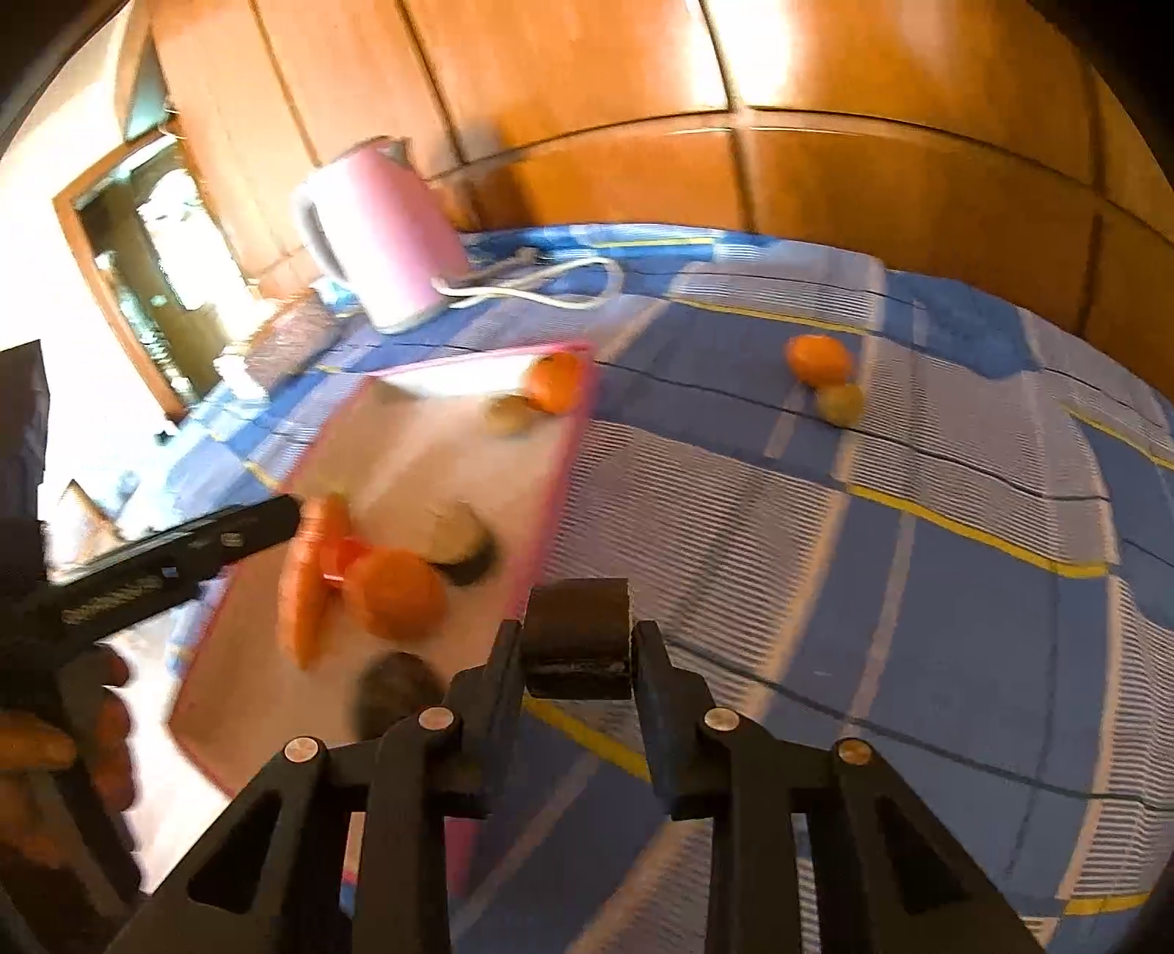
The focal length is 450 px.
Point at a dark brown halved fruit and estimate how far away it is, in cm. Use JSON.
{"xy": [580, 624], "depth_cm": 11.4}
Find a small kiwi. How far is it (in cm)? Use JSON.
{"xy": [841, 402], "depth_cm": 20.6}
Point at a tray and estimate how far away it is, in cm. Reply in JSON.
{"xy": [562, 470], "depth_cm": 21.0}
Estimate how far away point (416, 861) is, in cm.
4.5
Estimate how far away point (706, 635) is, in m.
0.162
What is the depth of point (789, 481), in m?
0.202
